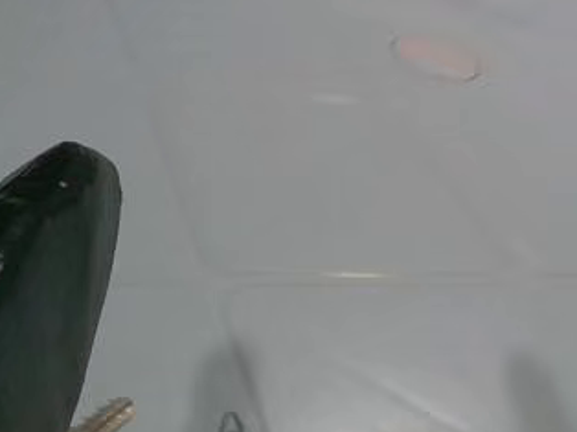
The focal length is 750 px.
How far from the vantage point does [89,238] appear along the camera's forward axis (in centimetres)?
8.8

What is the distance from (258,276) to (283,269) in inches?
0.40

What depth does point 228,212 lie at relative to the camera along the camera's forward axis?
10.54 inches

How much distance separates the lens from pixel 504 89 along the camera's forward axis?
0.399 meters

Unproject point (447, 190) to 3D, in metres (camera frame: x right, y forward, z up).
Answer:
(0.066, 0.309, 0.011)

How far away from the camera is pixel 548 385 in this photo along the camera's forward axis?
0.769 feet

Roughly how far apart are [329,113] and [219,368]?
15.7 cm

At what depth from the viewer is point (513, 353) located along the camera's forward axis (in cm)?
24.2

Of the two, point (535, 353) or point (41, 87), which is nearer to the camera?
point (535, 353)

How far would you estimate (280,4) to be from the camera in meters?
0.422

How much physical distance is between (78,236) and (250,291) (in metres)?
0.157

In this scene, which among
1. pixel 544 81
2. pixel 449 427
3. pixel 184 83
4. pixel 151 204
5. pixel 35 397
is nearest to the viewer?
pixel 35 397

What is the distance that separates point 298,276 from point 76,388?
0.161 metres

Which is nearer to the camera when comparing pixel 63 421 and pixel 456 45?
pixel 63 421

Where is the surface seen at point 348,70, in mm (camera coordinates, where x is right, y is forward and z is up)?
(30, 375, 74)

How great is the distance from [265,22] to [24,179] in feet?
1.092

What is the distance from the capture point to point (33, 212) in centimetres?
7.6

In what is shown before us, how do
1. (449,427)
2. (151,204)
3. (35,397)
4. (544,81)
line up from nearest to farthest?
(35,397), (449,427), (151,204), (544,81)

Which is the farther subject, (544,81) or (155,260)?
(544,81)

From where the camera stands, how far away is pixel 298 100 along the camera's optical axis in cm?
34.1

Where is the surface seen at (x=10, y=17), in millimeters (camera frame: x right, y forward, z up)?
(-129, 344, 92)

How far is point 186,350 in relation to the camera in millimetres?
215

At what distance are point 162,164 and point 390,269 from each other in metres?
0.092
